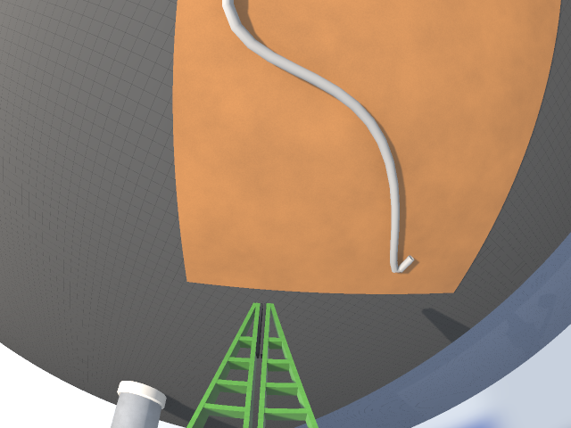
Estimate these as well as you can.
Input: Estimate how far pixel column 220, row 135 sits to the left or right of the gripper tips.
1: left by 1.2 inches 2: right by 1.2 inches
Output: 1
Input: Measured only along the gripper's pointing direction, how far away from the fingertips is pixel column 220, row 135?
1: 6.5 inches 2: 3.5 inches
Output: 2
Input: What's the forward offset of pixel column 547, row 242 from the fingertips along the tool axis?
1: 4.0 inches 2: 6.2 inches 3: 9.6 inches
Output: 1
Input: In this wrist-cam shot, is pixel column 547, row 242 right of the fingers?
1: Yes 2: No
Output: 1
